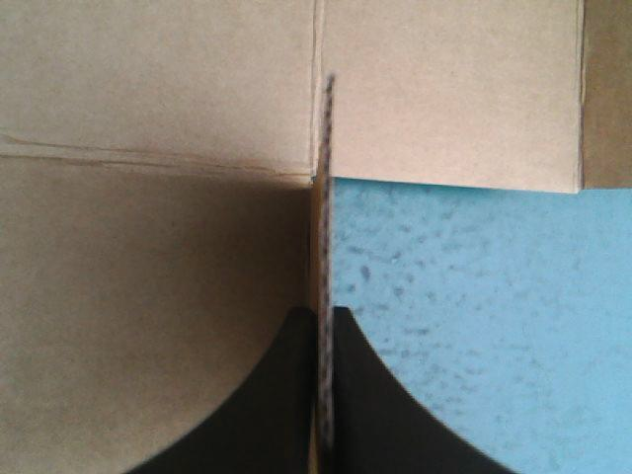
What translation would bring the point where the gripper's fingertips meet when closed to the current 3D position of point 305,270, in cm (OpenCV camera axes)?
(-0.5, -1.2, 5.1)

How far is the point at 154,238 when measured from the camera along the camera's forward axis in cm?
15.7

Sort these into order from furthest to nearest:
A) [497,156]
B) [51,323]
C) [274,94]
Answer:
1. [497,156]
2. [274,94]
3. [51,323]

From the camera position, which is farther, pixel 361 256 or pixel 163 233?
pixel 361 256

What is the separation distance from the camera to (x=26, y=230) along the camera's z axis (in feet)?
0.478

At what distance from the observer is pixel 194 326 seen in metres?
0.161

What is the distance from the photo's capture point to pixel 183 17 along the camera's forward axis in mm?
161

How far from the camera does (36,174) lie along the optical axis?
0.147 metres

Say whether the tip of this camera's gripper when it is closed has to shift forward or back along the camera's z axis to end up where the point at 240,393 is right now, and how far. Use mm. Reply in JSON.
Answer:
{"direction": "back", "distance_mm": 42}

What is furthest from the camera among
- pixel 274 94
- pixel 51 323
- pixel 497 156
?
pixel 497 156

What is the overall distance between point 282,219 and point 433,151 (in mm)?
66

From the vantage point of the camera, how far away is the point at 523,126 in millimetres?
203

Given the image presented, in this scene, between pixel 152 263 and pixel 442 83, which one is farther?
pixel 442 83

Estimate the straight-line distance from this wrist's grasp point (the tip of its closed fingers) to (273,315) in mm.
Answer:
49

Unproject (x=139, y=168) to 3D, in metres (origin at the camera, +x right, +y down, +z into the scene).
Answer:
(-0.056, -0.015, 0.156)

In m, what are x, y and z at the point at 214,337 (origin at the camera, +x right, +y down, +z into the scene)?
(-0.033, 0.041, 0.163)

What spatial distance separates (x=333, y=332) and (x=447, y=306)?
103 mm

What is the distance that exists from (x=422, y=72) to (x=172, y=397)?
0.147 metres

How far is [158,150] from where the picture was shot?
0.158 metres

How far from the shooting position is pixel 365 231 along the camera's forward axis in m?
0.180

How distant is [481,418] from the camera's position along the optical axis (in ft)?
0.665

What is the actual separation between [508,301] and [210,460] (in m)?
0.170

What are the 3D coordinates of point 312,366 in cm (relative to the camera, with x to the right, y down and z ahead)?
(0.0, 3.0, 9.7)

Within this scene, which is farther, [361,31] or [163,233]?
[361,31]

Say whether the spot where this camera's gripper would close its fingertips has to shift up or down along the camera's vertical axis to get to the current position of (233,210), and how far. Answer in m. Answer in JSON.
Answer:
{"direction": "up", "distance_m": 0.033}

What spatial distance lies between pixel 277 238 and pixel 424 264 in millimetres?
59

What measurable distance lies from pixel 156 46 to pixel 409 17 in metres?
0.095
